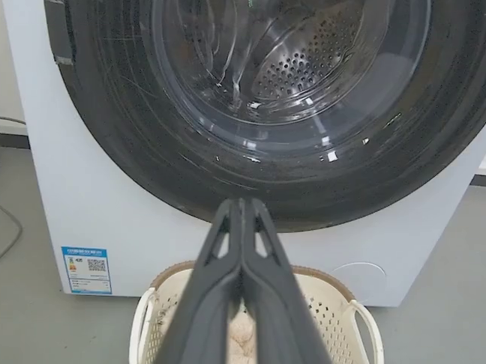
Looking at this photo, what's the depth of the blue sticker?
A. 31 cm
B. 58 cm
B
The blue sticker: how wide?
A. 3 cm
B. 7 cm
C. 2 cm
D. 1 cm
B
How far would I have to move to get from the white washer at x=397, y=11 to the blue sticker at x=84, y=260 in a straight line?
A. 439 cm
B. 57 cm
C. 222 cm
D. 112 cm
B
